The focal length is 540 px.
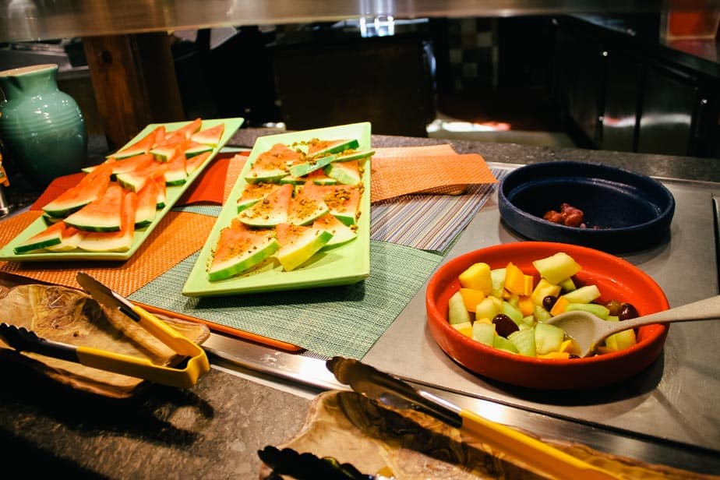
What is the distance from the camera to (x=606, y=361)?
712 mm

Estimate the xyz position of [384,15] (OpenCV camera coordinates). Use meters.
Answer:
(0.05, -0.50, 1.20)

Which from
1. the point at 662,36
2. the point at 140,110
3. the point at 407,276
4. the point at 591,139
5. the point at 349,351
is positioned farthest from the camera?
the point at 591,139

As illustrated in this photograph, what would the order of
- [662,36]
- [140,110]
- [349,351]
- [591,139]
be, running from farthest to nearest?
[591,139] > [662,36] > [140,110] > [349,351]

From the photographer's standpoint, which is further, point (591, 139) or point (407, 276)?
point (591, 139)

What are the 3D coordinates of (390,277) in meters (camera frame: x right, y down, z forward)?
(0.06, 0.07, 1.06)

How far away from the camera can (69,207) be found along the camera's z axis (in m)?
1.32

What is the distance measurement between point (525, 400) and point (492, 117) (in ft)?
15.8

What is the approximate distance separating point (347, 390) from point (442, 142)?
3.91ft

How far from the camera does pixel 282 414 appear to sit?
782 millimetres

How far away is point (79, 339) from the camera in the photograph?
0.93 m

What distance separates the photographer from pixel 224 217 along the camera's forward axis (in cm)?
127

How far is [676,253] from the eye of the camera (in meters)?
1.06

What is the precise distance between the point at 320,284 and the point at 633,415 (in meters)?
0.54

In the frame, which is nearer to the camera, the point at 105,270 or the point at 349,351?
the point at 349,351

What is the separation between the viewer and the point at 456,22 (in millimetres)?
5531

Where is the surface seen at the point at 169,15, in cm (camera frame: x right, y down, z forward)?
(-54, -63, 152)

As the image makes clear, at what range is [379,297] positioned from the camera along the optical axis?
1.00 meters

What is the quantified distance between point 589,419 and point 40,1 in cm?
209

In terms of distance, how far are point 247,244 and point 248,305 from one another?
0.14 metres

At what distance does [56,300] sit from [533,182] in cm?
103

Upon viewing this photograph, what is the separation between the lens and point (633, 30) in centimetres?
306

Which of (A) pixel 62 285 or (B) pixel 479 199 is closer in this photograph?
(A) pixel 62 285
